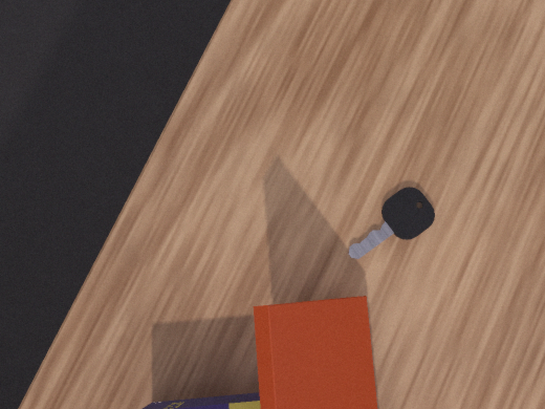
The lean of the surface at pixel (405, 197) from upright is 90°.
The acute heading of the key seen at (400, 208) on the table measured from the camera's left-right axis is 35°.
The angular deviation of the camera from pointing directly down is 10°.
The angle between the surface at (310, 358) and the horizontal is 43°.
